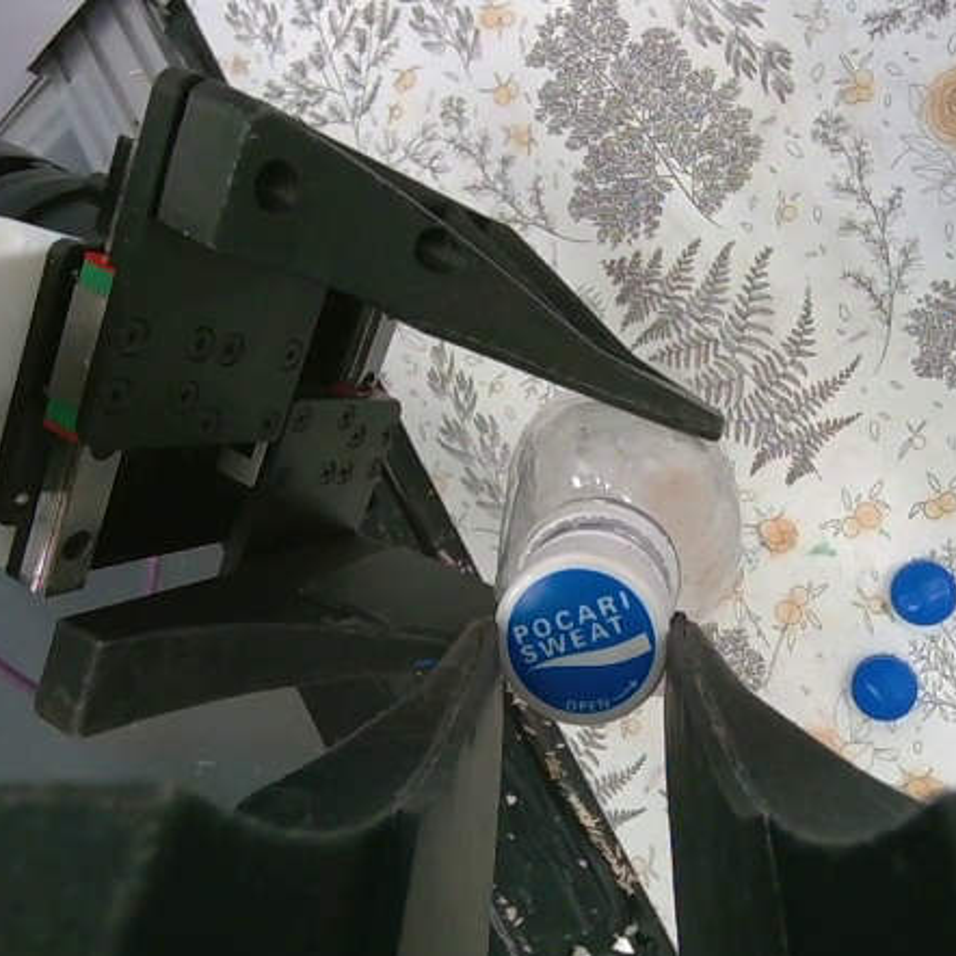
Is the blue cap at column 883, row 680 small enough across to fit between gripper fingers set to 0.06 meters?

Yes.

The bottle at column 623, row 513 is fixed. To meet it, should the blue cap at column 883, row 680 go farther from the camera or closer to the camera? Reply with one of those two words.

Closer.

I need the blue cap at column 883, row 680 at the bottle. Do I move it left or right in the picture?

Left.

